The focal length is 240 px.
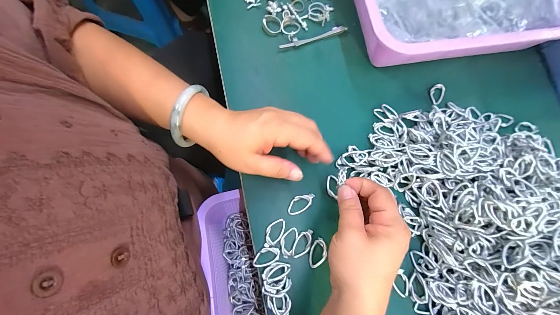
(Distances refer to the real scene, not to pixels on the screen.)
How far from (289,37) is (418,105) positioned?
199 millimetres

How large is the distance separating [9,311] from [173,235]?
0.310 feet

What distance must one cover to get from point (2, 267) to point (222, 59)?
284 mm

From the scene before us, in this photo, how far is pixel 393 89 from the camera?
0.332m

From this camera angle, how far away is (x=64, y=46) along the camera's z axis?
0.688 feet

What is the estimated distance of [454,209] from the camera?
27.0 centimetres

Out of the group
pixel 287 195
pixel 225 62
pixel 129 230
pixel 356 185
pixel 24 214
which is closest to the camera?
pixel 24 214

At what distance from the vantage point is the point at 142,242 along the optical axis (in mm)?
177

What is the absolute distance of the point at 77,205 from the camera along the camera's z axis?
0.147m

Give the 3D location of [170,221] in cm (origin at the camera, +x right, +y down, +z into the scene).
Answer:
(-9.3, 5.4, 20.5)

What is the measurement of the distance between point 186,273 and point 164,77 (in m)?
0.194

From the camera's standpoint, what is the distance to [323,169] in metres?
0.300

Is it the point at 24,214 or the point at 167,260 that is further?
the point at 167,260

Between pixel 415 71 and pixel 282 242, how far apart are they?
0.960 ft

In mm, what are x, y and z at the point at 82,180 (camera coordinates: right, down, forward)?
(-125, 15, 154)

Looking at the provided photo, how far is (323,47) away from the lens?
33.6 centimetres

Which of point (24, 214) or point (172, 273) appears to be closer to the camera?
point (24, 214)

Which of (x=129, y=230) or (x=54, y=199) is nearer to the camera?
(x=54, y=199)

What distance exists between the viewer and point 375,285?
0.638 feet

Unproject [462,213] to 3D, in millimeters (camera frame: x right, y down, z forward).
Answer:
(198, 61, 262)

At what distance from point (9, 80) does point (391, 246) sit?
28.6cm

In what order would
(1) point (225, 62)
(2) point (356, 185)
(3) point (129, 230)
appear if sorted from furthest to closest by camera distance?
(1) point (225, 62) > (2) point (356, 185) > (3) point (129, 230)

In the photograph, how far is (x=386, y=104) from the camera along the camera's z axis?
32.7 cm
